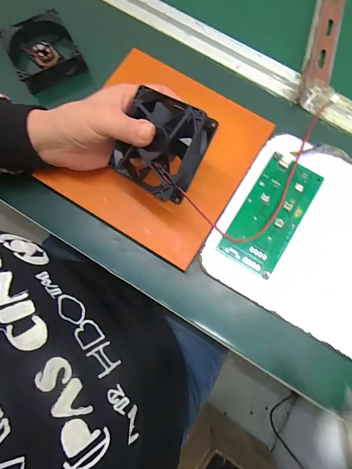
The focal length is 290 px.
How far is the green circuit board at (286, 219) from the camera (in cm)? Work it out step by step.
Opposite edges: (300, 164), (241, 264)
Real span: about 12.7 cm
Apparent span = sqrt((300 - 241)^2 + (264 - 164)^2) = 116 px
Depth = focal length * real span / apparent span = 290 * 12.7 / 116 = 31.8 cm
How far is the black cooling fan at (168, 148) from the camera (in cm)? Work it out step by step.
Opposite edges: (181, 101), (141, 187)
Real span: about 8.6 cm
Apparent span = sqrt((181 - 141)^2 + (187 - 101)^2) = 95 px
Depth = focal length * real span / apparent span = 290 * 8.6 / 95 = 26.3 cm
